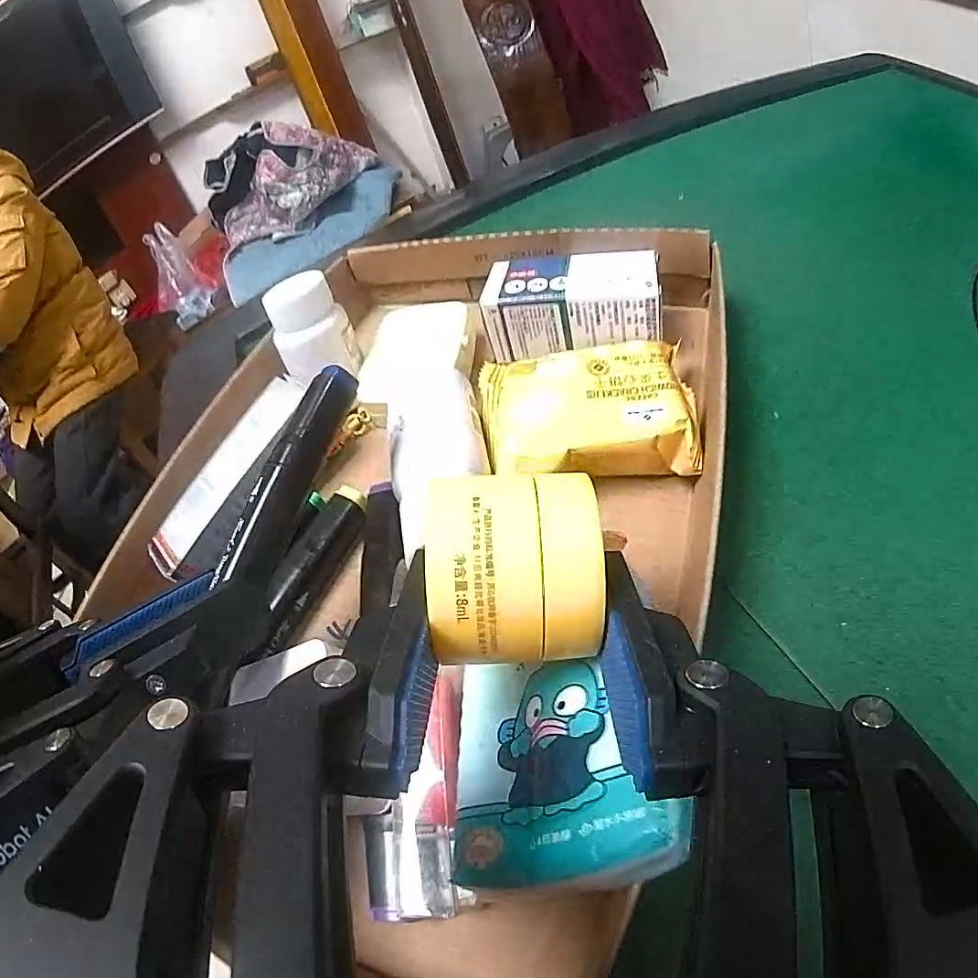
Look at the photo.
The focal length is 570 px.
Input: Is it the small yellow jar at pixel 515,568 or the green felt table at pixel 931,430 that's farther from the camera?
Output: The green felt table
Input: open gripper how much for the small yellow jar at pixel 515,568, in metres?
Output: Approx. 0.033m
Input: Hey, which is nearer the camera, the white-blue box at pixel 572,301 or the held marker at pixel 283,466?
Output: The held marker
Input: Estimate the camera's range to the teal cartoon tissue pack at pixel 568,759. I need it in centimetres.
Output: Approx. 9.9cm
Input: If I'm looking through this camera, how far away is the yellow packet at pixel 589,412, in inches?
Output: Approx. 7.3in
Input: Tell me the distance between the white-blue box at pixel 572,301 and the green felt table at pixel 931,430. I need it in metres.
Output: Approx. 0.157m
